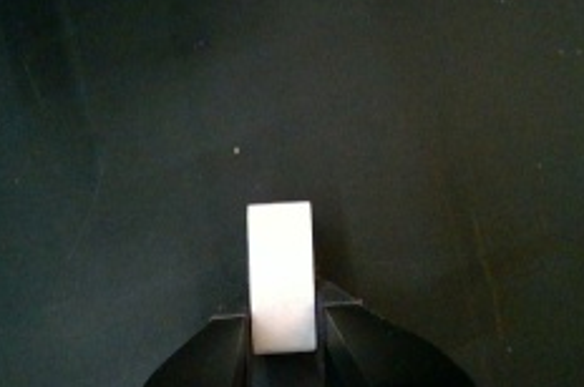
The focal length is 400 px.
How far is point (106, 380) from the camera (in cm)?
16.3
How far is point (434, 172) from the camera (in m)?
0.159
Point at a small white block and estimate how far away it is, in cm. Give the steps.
Position in the image: (280, 234)
Opposite edges: (249, 279), (312, 277)
Span in the image = √((312 - 249)² + (279 - 277)²) = 63 px
Real span ≈ 2.0 cm
Distance = focal length · real span / span in the image = 400 · 2.0 / 63 = 12.7 cm
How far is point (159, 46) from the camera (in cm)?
16.2
